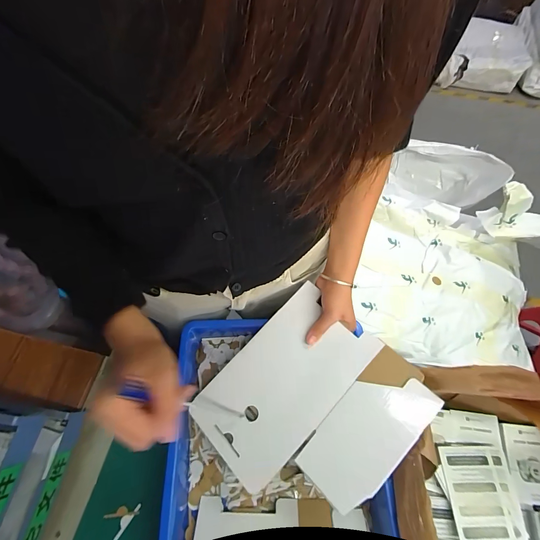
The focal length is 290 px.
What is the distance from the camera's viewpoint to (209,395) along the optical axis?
399mm

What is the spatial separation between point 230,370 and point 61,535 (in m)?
0.326

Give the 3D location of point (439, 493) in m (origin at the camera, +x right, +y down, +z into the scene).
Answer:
(0.223, 0.293, 0.379)

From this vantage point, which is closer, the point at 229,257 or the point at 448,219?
the point at 229,257

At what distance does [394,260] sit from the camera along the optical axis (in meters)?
0.622

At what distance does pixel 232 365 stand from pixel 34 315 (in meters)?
0.804

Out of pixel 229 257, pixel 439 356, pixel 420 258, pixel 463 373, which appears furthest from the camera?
pixel 420 258

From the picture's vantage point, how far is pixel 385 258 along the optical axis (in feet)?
2.039

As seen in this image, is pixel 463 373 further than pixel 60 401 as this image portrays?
No

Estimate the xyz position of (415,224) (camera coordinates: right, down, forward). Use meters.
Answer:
(0.332, -0.104, 0.660)

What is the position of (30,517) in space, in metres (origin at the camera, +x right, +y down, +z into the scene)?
(-0.306, 0.316, 0.368)

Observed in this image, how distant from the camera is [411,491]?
34.4 cm

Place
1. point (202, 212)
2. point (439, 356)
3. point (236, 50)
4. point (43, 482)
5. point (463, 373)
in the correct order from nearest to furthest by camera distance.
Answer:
point (236, 50) < point (202, 212) < point (463, 373) < point (43, 482) < point (439, 356)

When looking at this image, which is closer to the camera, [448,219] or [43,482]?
[43,482]

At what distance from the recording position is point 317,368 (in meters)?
0.398

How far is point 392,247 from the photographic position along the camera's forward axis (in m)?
0.638

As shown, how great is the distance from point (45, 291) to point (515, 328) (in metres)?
1.259

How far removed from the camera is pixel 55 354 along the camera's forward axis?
486mm

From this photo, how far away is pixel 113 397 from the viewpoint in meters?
0.234

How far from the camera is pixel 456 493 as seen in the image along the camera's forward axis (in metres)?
0.369

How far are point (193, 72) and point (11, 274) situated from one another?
0.891 metres

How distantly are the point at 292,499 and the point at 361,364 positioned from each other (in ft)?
0.732

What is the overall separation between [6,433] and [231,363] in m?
0.278
